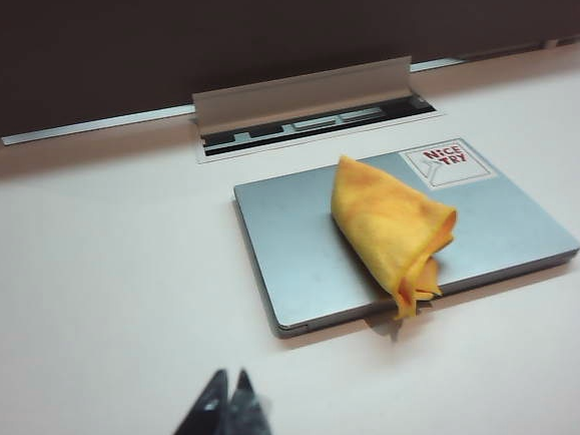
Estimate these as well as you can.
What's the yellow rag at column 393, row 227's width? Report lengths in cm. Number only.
9.0
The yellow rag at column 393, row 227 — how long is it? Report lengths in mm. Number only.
142
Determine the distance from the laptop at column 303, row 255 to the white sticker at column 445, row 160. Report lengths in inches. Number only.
9.7
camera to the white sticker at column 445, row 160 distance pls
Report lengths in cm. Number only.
58.8
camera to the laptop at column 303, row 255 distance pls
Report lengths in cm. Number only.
47.6
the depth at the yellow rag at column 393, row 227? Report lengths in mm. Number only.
425
